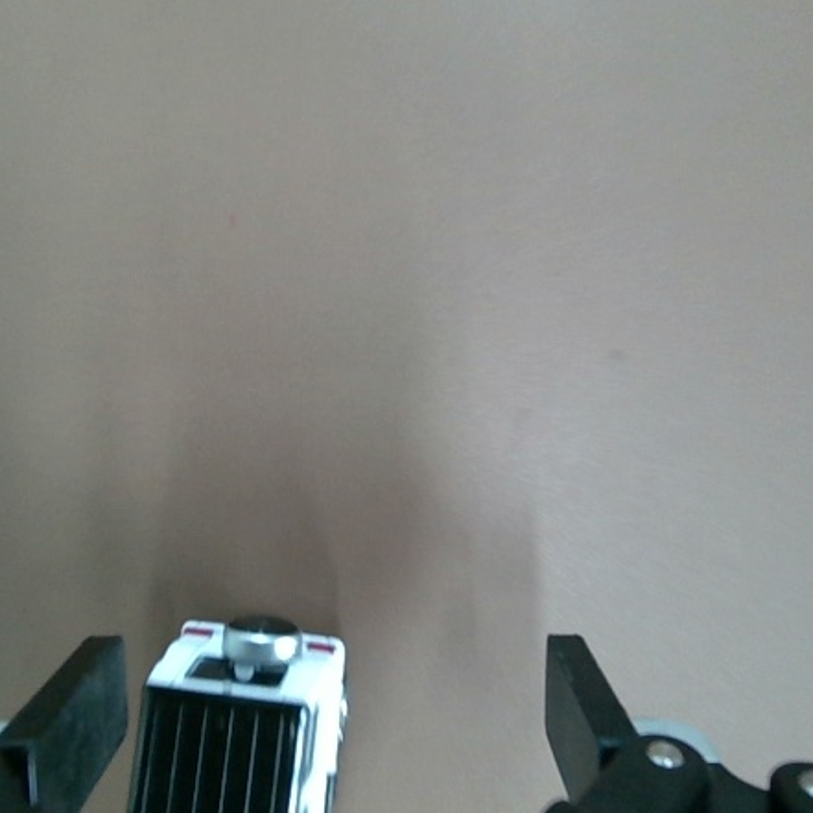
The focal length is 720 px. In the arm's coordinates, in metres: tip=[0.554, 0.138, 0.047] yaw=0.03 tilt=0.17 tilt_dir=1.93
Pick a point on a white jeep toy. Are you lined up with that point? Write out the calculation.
White jeep toy: at (242, 719)
Going straight down, the gripper lands at: (359, 593)
Error right in the image ≈ -0.023 m
Error up in the image ≈ -0.017 m
Image right, in the arm's axes = (cos(yaw), sin(yaw)) = (cos(0.03), sin(0.03)) = (1.000, 0.030)
Image up, in the arm's axes = (-sin(yaw), cos(yaw)) = (-0.030, 1.000)
Move = error right × image right + error up × image up = -0.023 × (1.000, 0.030) + (-0.017) × (-0.030, 1.000) = (-0.022, -0.018) m
Goal = tip + move = (0.554, 0.138) + (-0.022, -0.018) = (0.532, 0.120) m
Distance to move = √((-0.022)² + (-0.018)²) = 0.028 m
Lined up (within 0.02 m)? 0.028 ≥ 0.02, so no
